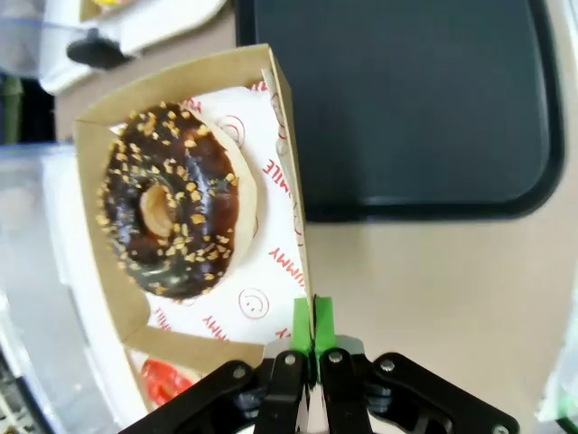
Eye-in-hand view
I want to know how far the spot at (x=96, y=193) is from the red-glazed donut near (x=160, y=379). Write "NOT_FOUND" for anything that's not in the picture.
27 cm.
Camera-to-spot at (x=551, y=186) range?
20 cm.
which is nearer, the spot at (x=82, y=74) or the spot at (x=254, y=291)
The spot at (x=254, y=291).
